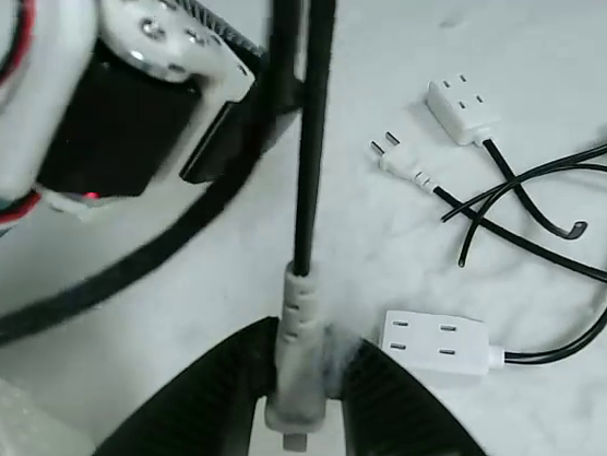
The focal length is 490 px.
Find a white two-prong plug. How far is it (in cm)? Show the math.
Pixel: (400, 163)
Edges: (395, 175), (413, 151)
Span in the image = sqrt((413 - 395)^2 + (175 - 151)^2) = 30 px
Actual span ≈ 1.8 cm
Depth = focal length * actual span / span in the image = 490 * 1.8 / 30 = 29.4 cm
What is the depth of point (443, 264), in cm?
26.7
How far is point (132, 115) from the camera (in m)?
0.101
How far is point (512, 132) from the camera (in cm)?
31.3
